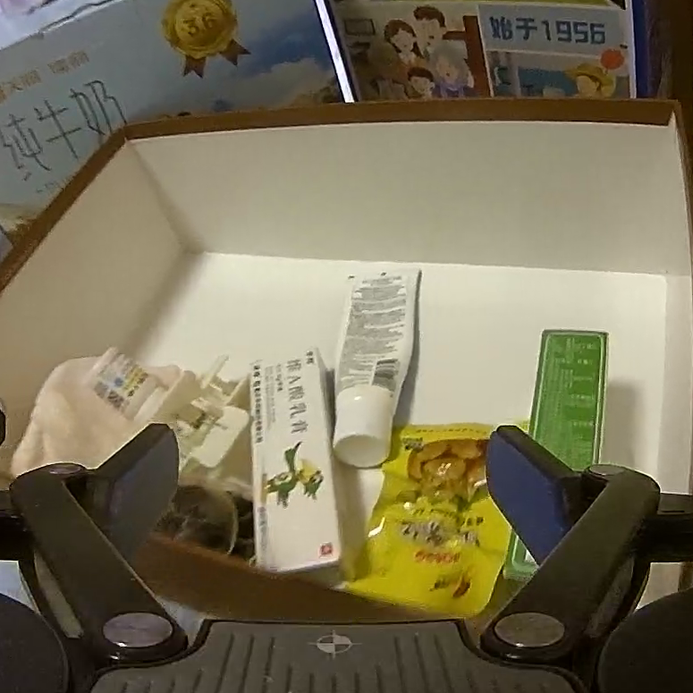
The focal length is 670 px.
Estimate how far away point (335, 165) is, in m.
0.38
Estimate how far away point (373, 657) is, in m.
0.06
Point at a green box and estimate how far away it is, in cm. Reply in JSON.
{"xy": [570, 391], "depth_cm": 26.1}
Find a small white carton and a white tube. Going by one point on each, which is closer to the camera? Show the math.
Small white carton: pixel (297, 516), depth ≈ 28.9 cm
White tube: pixel (376, 334), depth ≈ 37.6 cm
Comparison: 28.9 < 37.6
Closer: small white carton
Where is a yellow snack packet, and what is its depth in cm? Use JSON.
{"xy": [435, 544], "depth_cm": 27.1}
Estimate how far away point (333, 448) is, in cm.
31.7
